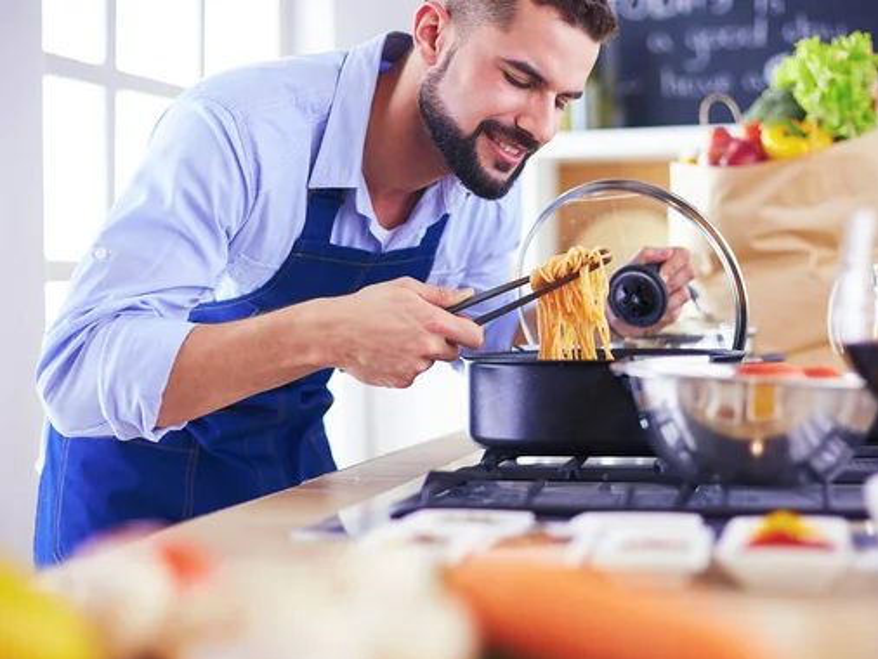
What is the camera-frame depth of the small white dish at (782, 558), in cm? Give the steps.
Edges: (713, 554), (852, 553)
True size across the line of sight ≈ 7.6 cm
Size in the image = sqrt((852 - 713)^2 + (554 - 553)^2) = 139 px
Focal length ≈ 1290 px
Distance = focal length * true size / size in the image = 1290 * 7.6 / 139 = 70.5 cm
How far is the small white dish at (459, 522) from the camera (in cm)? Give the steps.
Edges: (400, 520), (533, 524)
True size across the line of sight ≈ 9.4 cm
Size in the image = sqrt((533 - 400)^2 + (524 - 520)^2) = 133 px
Distance = focal length * true size / size in the image = 1290 * 9.4 / 133 = 91.2 cm
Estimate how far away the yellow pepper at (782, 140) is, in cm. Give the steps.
Edges: (761, 142), (809, 142)
True size across the line of sight ≈ 9.0 cm
Size in the image = 809 - 761 = 48 px
Distance = focal length * true size / size in the image = 1290 * 9.0 / 48 = 241.9 cm
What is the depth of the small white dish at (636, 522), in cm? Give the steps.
Edges: (569, 524), (699, 516)
True size across the line of sight ≈ 9.0 cm
Size in the image = sqrt((699 - 569)^2 + (524 - 516)^2) = 130 px
Distance = focal length * true size / size in the image = 1290 * 9.0 / 130 = 89.3 cm
